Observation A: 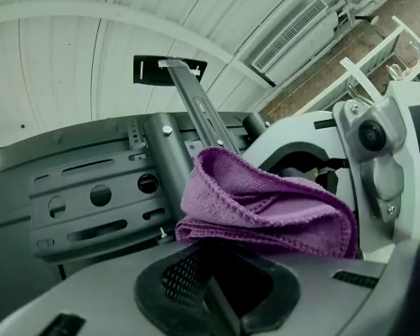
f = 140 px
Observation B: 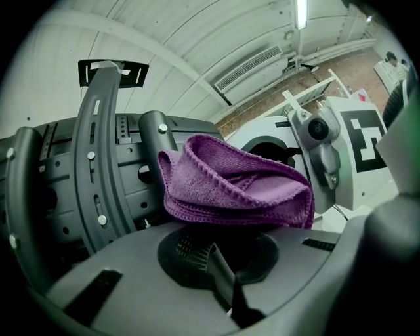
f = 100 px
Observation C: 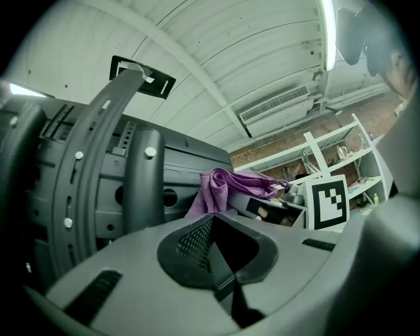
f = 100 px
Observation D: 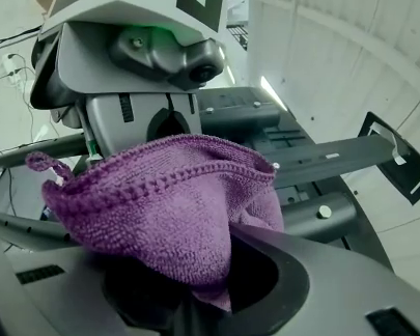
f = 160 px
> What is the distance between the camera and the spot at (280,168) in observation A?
0.100m.
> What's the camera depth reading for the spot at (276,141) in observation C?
1.883m.
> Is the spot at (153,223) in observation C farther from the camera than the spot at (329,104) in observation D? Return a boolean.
False
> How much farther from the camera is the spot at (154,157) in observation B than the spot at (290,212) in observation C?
0.031m.
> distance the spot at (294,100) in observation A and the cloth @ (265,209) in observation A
2.528m.
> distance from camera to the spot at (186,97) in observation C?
1.326m.
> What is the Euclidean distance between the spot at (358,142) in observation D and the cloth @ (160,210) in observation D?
0.354m.
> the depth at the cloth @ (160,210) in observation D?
0.069m.
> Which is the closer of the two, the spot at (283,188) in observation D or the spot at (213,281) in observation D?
The spot at (213,281) in observation D.
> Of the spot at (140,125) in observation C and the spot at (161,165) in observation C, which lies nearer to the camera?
The spot at (161,165) in observation C.
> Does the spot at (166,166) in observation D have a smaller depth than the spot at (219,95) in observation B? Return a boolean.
True
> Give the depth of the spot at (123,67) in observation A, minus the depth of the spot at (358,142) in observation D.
0.834m.
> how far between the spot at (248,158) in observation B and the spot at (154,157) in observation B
0.117m.
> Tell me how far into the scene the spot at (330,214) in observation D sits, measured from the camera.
0.133m.
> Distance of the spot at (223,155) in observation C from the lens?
0.537m.
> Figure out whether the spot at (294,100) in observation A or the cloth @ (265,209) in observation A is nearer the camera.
The cloth @ (265,209) in observation A.
